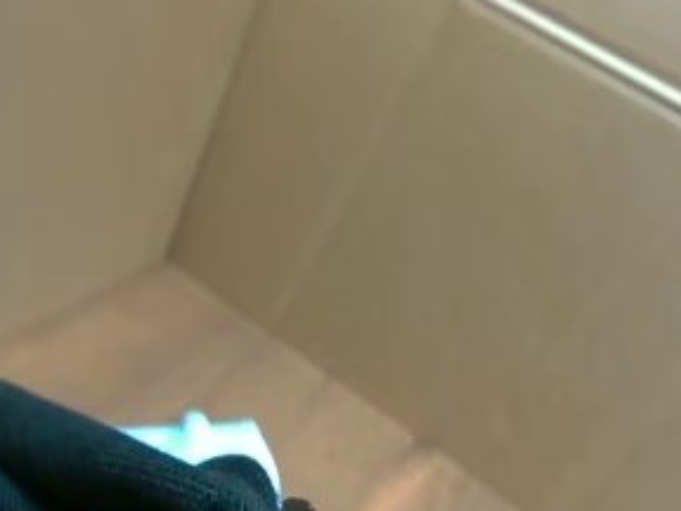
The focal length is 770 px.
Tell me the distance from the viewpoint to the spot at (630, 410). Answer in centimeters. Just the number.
79.9
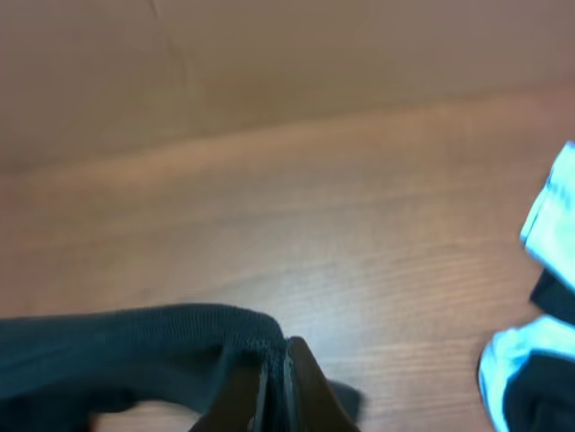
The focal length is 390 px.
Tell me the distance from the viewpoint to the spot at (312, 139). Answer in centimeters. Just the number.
64.1
